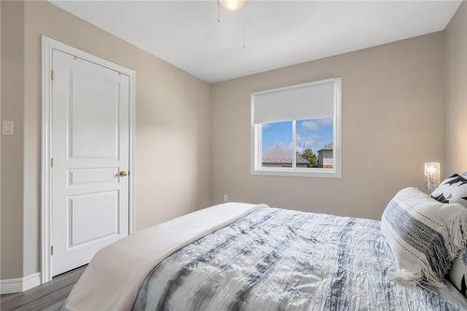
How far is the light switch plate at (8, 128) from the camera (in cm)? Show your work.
Opposite edges: (8, 120), (8, 135)
Real size: about 12.2 cm
Size in pixels = 135 - 120 = 15 px
Focal length: about 230 px
Distance from the camera = focal length * real size / size in pixels = 230 * 12.2 / 15 = 187.1 cm
